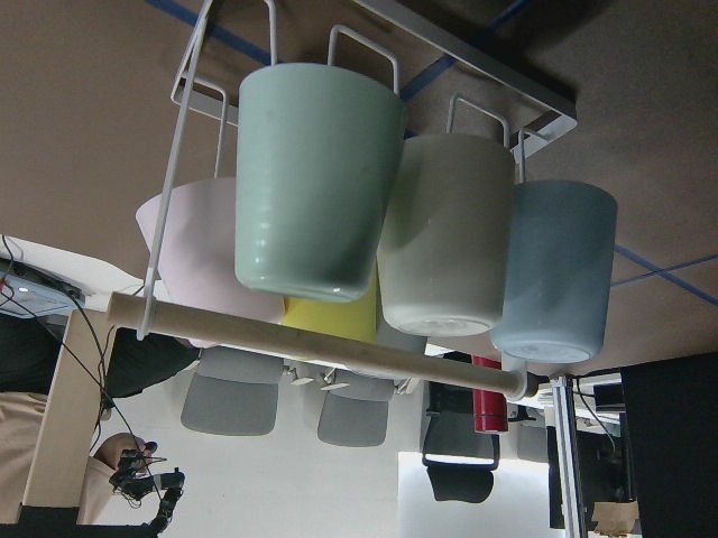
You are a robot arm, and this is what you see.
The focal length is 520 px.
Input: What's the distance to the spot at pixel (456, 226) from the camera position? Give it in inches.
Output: The depth is 9.2 in.
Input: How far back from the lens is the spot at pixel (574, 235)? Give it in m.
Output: The depth is 0.266 m.
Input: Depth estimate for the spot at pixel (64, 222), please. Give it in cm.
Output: Looks like 52.7 cm.
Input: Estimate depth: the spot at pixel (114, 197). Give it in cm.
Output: 47.7 cm, roughly.
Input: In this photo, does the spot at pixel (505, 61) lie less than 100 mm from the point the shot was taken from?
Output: no
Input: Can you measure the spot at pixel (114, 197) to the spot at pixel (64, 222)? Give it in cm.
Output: 9.2 cm or so.
